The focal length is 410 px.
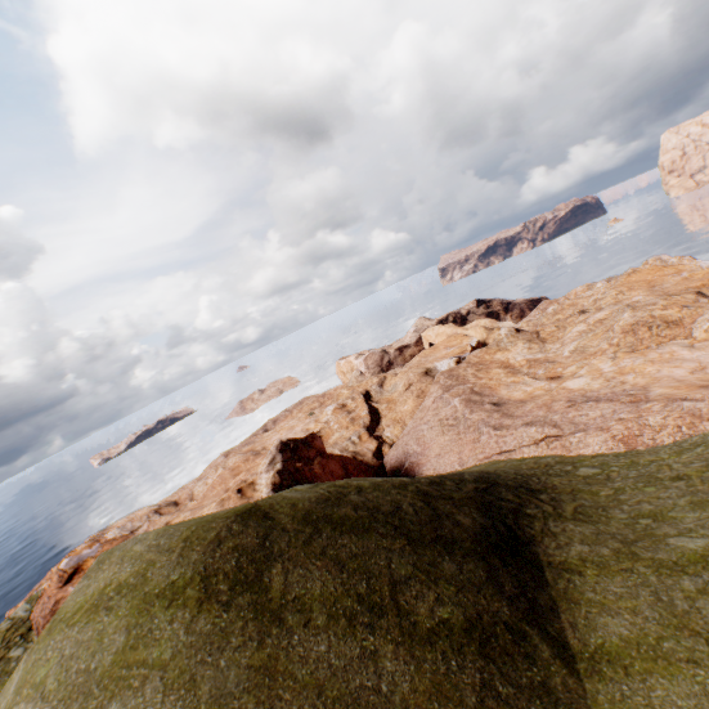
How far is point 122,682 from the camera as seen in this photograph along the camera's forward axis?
29.9 ft

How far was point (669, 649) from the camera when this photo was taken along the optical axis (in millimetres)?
8766

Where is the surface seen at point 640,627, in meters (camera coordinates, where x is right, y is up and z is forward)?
(6.51, -6.20, 9.43)

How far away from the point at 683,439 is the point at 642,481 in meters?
5.95

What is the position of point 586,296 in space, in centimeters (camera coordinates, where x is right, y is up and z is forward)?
(3327, 822, 5722)

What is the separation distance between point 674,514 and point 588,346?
2957 cm

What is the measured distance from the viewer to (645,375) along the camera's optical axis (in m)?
28.4

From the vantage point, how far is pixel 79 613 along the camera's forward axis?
11127mm

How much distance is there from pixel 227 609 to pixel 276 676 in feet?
6.46

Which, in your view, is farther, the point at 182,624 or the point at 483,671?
the point at 182,624

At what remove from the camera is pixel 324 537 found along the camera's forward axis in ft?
39.6

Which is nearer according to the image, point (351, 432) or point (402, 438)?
point (402, 438)

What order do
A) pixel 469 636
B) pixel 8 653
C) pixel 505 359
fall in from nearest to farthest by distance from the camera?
1. pixel 469 636
2. pixel 8 653
3. pixel 505 359

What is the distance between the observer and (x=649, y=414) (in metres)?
22.9

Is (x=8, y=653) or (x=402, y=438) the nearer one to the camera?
(x=8, y=653)

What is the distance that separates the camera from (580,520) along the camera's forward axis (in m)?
14.4

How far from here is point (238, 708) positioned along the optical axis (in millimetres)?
8255

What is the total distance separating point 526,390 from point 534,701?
31.8 meters

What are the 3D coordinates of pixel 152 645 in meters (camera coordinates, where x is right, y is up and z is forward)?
(-4.36, -6.31, 9.51)

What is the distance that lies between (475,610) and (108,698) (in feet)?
26.2

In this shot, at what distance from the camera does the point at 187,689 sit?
864 cm

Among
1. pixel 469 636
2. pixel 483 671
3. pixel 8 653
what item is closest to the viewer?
pixel 483 671

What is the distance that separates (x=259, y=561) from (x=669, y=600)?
1027 centimetres
